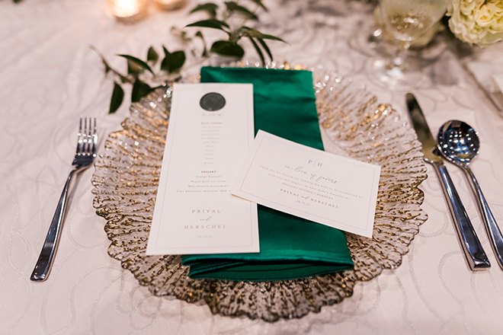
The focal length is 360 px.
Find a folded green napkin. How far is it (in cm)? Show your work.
Location: (273, 225)
Edge pixels: (277, 70), (280, 279)
Size in pixels = sqrt((280 - 277)**2 + (279 - 70)**2) = 209 px
Actual size ~ 18.8 cm
Depth = focal length * actual size / size in pixels = 360 * 18.8 / 209 = 32.4 cm
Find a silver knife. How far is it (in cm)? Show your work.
Location: (447, 189)
Edge pixels: (408, 93), (481, 268)
Size in pixels = sqrt((481 - 408)**2 + (268 - 93)**2) = 190 px
Actual size ~ 19.4 cm
Depth = focal length * actual size / size in pixels = 360 * 19.4 / 190 = 36.8 cm
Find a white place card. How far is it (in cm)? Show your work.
Location: (206, 173)
Edge pixels: (197, 253), (213, 84)
Size in pixels = sqrt((213 - 197)**2 + (253 - 84)**2) = 170 px
Actual size ~ 16.7 cm
Depth = focal length * actual size / size in pixels = 360 * 16.7 / 170 = 35.4 cm
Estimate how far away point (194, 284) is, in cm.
31.6
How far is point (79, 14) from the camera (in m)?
0.564
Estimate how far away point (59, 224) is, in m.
0.362
